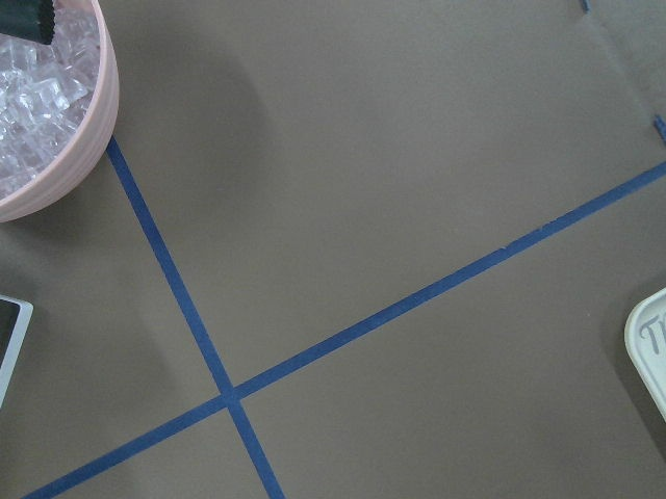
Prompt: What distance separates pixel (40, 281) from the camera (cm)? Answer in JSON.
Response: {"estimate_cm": 35.6}

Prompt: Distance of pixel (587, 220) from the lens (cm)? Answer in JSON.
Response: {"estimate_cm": 38.4}

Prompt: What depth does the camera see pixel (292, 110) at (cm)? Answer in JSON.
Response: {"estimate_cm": 38.4}

